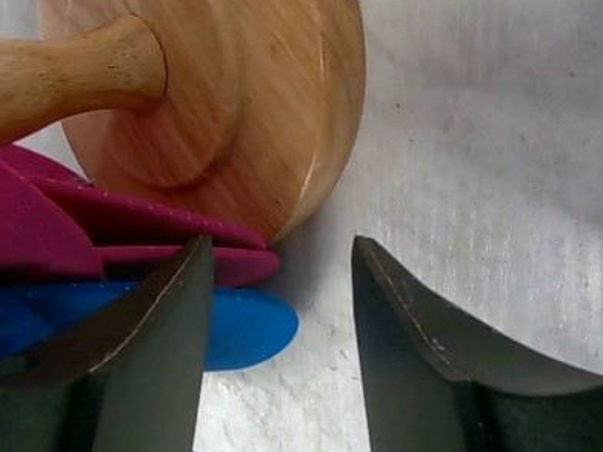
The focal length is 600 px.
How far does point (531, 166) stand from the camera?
164 mm

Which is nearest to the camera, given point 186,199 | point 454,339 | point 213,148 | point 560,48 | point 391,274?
point 454,339

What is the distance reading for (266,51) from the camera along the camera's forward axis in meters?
0.178

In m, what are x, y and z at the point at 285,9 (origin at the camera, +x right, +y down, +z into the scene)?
(-0.005, -0.063, 0.170)

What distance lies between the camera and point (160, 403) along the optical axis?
97 millimetres

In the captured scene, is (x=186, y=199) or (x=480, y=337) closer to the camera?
(x=480, y=337)

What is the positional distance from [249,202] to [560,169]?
0.321 feet

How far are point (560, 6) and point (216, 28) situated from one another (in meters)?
0.098

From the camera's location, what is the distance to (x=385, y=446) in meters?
0.109

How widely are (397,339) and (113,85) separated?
5.48 inches

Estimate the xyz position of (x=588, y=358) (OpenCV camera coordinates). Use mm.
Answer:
(81, 37, 173)

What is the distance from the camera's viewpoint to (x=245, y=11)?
177 mm

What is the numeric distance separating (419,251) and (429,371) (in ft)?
0.407

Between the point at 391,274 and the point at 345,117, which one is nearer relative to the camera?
the point at 391,274

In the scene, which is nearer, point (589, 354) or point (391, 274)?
point (391, 274)

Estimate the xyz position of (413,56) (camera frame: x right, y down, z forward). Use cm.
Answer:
(3.3, -5.0, 17.4)

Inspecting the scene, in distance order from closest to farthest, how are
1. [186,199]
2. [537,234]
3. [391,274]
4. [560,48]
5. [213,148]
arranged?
[391,274] → [560,48] → [537,234] → [213,148] → [186,199]

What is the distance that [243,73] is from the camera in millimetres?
185

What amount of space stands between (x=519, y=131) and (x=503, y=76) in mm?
16

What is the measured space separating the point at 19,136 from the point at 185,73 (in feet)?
0.183

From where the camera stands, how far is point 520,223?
0.172m

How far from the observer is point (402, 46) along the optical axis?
0.175 metres

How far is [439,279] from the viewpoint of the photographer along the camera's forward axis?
0.639 ft
